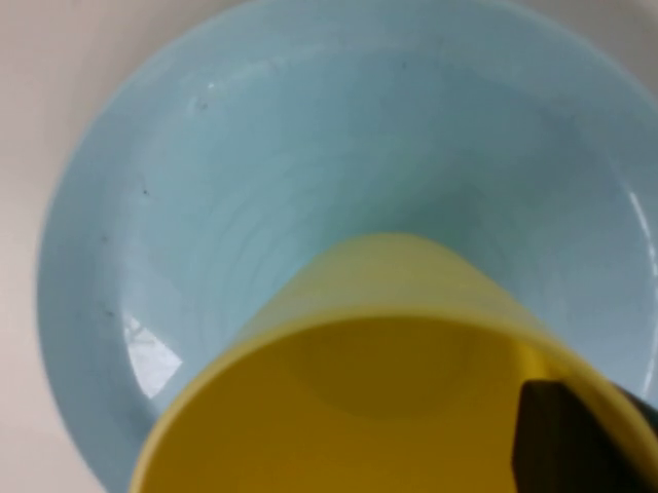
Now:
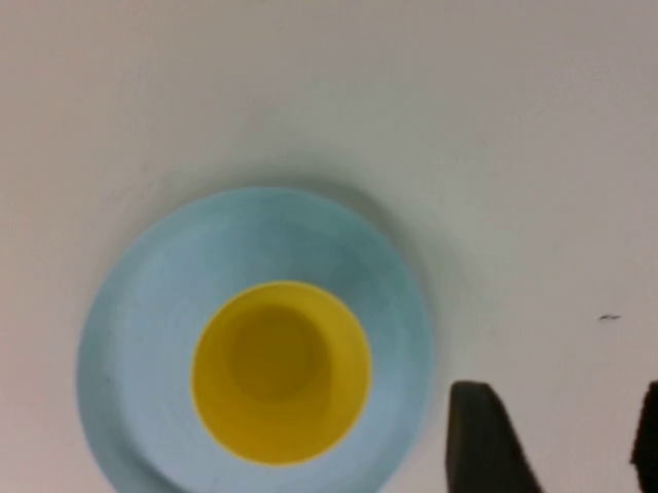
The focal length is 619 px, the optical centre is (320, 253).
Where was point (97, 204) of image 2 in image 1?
[63, 31]
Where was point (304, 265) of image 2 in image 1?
[434, 184]
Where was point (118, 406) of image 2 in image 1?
[115, 366]
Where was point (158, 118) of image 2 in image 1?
out of view
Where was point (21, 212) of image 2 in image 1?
out of view
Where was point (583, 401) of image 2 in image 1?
out of view
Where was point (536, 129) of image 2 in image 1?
out of view
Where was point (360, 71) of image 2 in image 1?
out of view
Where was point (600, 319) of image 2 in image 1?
out of view
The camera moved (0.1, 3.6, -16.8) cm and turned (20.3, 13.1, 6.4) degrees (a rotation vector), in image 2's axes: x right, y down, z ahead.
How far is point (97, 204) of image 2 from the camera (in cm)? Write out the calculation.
Same point in image 1: (63, 31)
Lens distortion: small
Corrected for the turn = (63, 31) rotated by (-20.3, -13.1, -6.4) degrees = (-117, 286)
Disparity in x = -117 − 97 = -214 px
Pixels from centre = -117 − 320 = -437 px
Depth = (focal length × move right − pixels from centre × move ahead) / disparity = (619 × 0.1 − (-437) × (-16.8)) / (-214) = (61.9 − 7341.6) / (-214) = -7279.7 / (-214) = 34.0 cm
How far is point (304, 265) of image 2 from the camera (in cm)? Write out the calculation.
Same point in image 1: (434, 184)
Lens distortion: small
Corrected for the turn = (434, 184) rotated by (-20.3, -13.1, -6.4) degrees = (295, 402)
Disparity in y = 402 − 265 = 137 px
Pixels from centre = 402 − 253 = 149 px
Depth = (focal length × move down − pixels from centre × move ahead) / disparity = (619 × 3.6 − 149 × (-16.8)) / 137 = (2228.4 − (-2503.2)) / 137 = 4731.6 / 137 = 34.5 cm
